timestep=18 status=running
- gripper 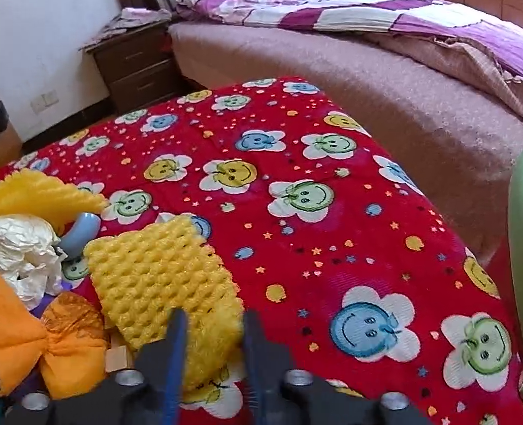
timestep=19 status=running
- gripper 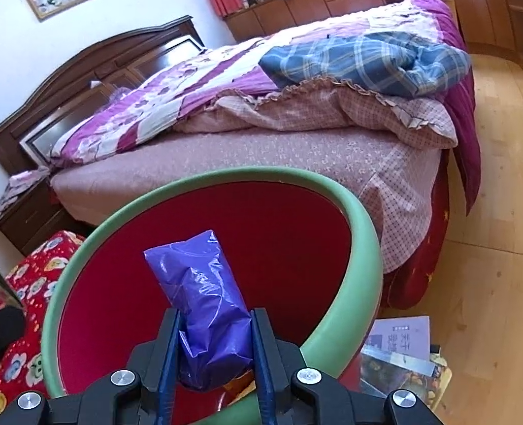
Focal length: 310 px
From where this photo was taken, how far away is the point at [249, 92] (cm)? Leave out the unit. 67.0
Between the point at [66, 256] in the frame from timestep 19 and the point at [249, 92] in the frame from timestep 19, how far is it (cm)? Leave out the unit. 50.8
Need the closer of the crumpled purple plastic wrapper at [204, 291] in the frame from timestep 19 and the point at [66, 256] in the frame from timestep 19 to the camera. crumpled purple plastic wrapper at [204, 291] in the frame from timestep 19
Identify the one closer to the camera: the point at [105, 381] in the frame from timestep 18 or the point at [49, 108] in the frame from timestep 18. point at [105, 381] in the frame from timestep 18
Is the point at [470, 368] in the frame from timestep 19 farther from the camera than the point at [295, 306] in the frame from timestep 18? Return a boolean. True
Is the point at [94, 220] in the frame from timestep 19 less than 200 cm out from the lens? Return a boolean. True
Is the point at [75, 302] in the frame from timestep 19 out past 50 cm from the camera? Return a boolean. False
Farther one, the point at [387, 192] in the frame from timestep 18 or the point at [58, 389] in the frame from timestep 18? point at [387, 192] in the frame from timestep 18
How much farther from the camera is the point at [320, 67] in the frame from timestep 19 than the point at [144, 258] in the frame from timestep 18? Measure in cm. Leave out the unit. 34.8
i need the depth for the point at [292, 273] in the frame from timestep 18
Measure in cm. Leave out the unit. 14.5
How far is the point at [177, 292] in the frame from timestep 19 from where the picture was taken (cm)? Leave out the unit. 12.0
